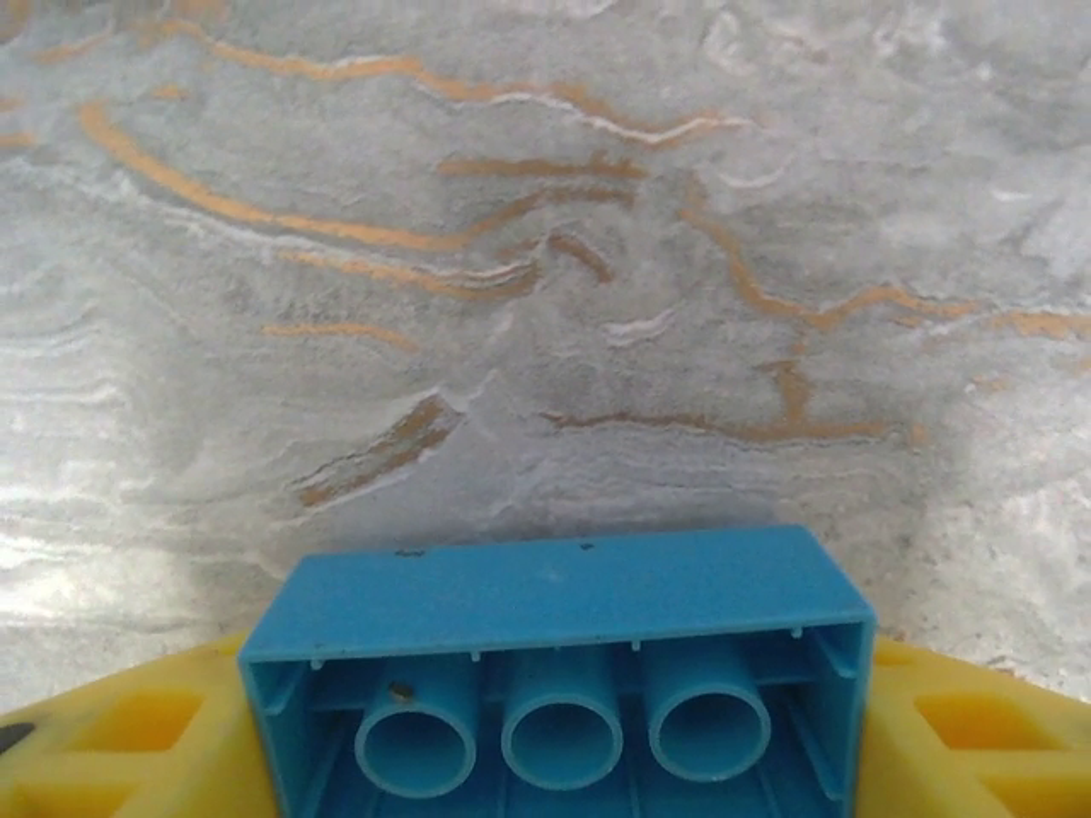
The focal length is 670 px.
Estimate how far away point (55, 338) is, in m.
0.080
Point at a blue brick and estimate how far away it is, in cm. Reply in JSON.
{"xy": [641, 673], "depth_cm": 7.6}
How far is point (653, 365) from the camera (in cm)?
8.1
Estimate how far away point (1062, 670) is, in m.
0.096
